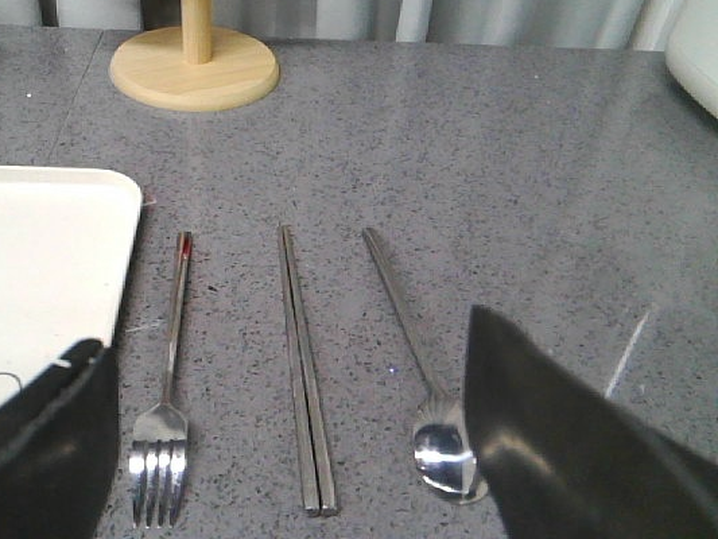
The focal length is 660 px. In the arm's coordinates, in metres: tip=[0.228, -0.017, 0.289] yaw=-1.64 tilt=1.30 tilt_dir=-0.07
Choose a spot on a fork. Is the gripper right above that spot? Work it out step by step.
Fork: at (169, 391)
Where the gripper would land: below the image
Offset right in the image ≈ -0.059 m
Offset up in the image ≈ 0.132 m
Image right, in the arm's axes = (cos(yaw), sin(yaw)) = (cos(-1.64), sin(-1.64)) = (-0.069, -0.998)
Image up, in the arm's axes = (-sin(yaw), cos(yaw)) = (0.998, -0.069)
Move = offset right × image right + offset up × image up = -0.059 × (-0.069, -0.998) + 0.132 × (0.998, -0.069) = (0.136, 0.050) m
Goal = tip + move = (0.228, -0.017) + (0.136, 0.050) = (0.364, 0.033) m
Length of the move = √(0.136² + 0.050²) = 0.145 m
Lined up (within 0.02 m)? 0.145 ≥ 0.02, so no
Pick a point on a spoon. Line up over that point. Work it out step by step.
Spoon: at (418, 357)
Where the gripper would land: below the image
Offset right in the image ≈ 0.068 m
Offset up in the image ≈ 0.159 m
Image right, in the arm's axes = (cos(yaw), sin(yaw)) = (cos(-1.64), sin(-1.64)) = (-0.069, -0.998)
Image up, in the arm's axes = (-sin(yaw), cos(yaw)) = (0.998, -0.069)
Move = offset right × image right + offset up × image up = 0.068 × (-0.069, -0.998) + 0.159 × (0.998, -0.069) = (0.154, -0.079) m
Goal = tip + move = (0.228, -0.017) + (0.154, -0.079) = (0.382, -0.096) m
Length of the move = √(0.154² + (-0.079)²) = 0.173 m
Lined up before moving (within 0.02 m)? 0.173 ≥ 0.02, so no
